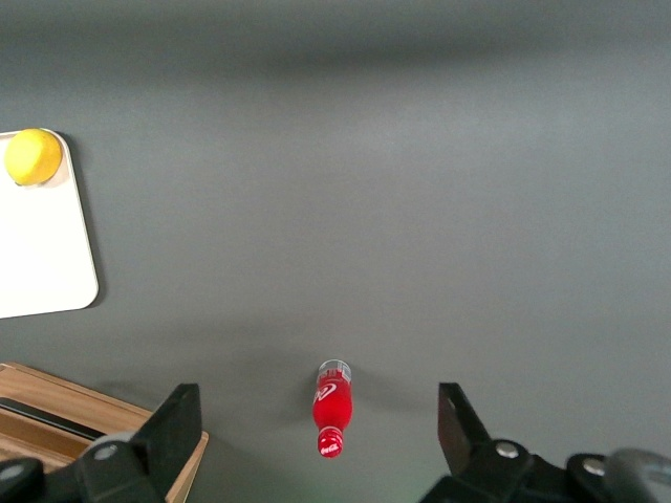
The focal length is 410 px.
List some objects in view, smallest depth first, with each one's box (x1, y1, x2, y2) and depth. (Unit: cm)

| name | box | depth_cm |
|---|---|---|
| wooden box | [0, 363, 209, 503] | 50.4 |
| red bottle | [312, 359, 353, 458] | 50.8 |
| yellow lemon | [4, 129, 62, 185] | 54.4 |
| white tray | [0, 131, 99, 319] | 60.9 |

